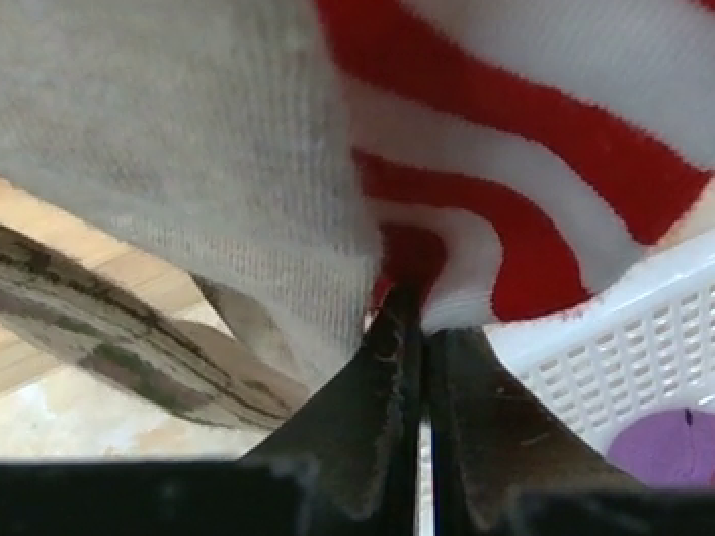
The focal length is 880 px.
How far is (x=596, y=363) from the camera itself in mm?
299

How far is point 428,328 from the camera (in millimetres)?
126

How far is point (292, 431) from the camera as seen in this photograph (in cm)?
8.9

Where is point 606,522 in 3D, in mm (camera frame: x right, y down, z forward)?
(9, 9, 33)

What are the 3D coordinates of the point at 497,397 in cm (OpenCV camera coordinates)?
(1.5, 1.4, 9.6)

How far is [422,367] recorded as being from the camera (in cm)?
11.3

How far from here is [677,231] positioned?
1.247 ft

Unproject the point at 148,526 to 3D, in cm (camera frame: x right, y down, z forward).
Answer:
(-0.8, 0.9, 3.4)

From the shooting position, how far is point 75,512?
0.112ft

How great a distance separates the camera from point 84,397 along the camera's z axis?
1.419 feet

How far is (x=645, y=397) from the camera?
339 millimetres

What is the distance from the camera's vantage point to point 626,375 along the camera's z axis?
0.318 meters

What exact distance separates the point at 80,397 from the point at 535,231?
0.369 meters
